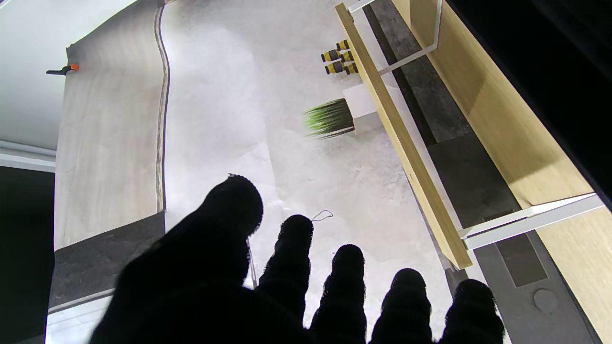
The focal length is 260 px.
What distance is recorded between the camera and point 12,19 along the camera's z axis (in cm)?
88.1

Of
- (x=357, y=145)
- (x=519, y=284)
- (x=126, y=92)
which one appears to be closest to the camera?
(x=519, y=284)

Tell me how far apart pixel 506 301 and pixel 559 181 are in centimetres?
23.7

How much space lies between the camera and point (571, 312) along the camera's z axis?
38.2 centimetres

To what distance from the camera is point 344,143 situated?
1.911 ft

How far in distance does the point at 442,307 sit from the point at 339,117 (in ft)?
1.394

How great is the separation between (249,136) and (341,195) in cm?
27.1

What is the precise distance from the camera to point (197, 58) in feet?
2.515

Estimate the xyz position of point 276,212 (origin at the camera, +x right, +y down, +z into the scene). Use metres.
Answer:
(-0.073, 0.082, 0.570)

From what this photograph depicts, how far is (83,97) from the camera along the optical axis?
0.815 metres

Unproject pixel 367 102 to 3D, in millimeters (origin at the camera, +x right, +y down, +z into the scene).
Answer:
(132, -167, 599)

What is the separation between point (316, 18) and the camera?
720mm

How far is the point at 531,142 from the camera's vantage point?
0.304 m

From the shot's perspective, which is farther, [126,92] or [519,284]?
[126,92]

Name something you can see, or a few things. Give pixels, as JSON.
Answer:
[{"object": "tray", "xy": [550, 48]}]

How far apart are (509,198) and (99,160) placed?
96.9 centimetres

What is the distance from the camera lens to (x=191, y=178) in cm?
63.3

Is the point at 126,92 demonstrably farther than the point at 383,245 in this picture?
Yes
